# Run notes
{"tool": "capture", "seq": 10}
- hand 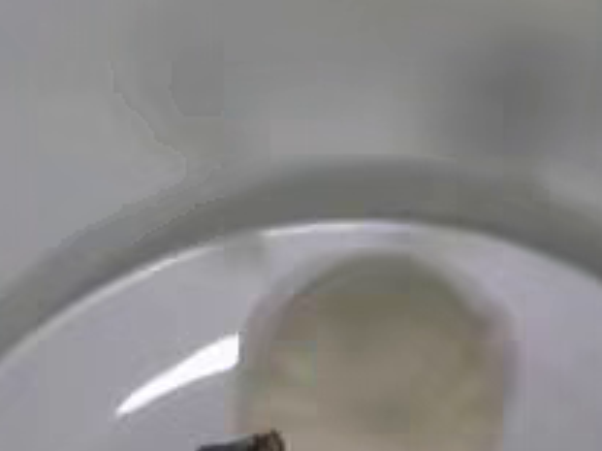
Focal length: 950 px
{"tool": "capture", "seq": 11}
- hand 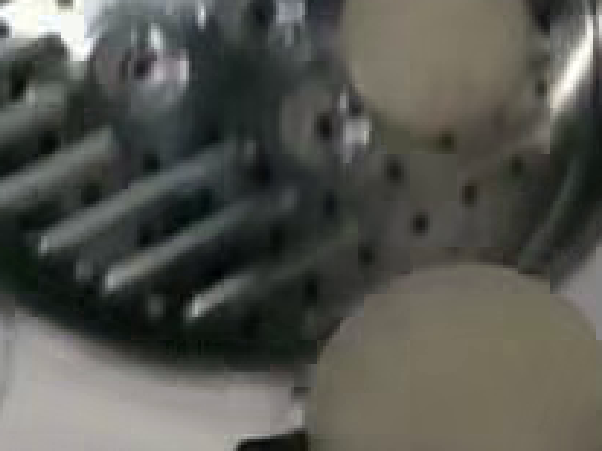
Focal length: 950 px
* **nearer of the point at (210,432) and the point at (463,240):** The point at (210,432)
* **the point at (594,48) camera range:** 355 mm
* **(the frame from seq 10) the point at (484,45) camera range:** 328 mm
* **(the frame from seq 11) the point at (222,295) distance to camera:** 356 mm
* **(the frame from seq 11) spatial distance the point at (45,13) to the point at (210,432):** 174 mm
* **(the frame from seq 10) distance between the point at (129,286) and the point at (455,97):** 125 mm
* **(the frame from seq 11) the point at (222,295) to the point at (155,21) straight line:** 107 mm
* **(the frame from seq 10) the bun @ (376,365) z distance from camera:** 306 mm
